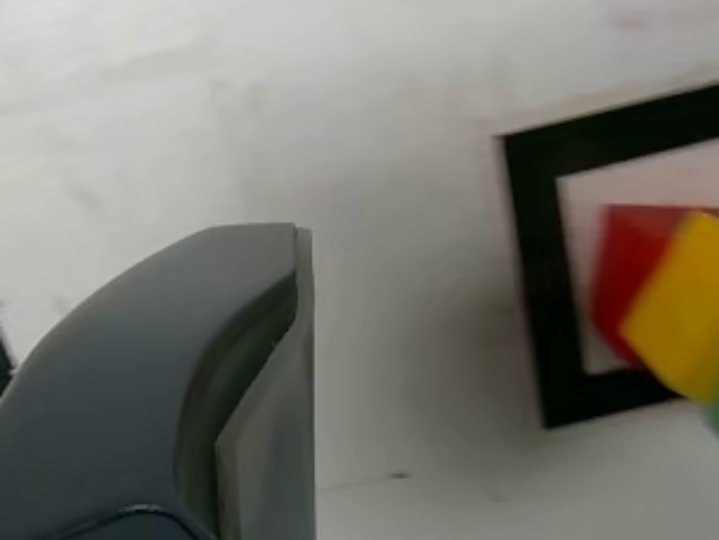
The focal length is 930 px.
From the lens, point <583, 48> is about 29.1 cm away.
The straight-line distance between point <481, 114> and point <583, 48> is 3.5 cm.
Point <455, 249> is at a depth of 30.7 cm.
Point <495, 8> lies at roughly 28.4 cm from the camera.
